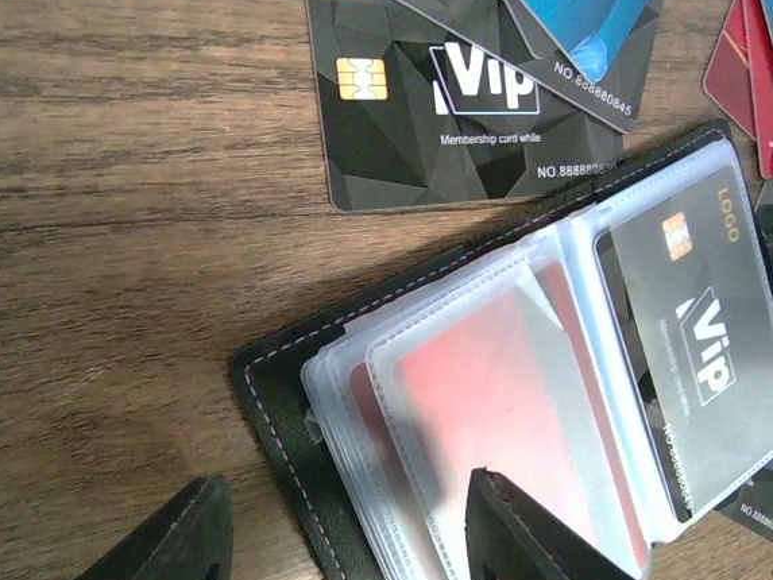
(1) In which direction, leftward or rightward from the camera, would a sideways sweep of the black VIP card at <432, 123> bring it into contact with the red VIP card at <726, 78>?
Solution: rightward
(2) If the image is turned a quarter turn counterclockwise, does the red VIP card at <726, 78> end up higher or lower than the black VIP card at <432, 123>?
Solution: higher
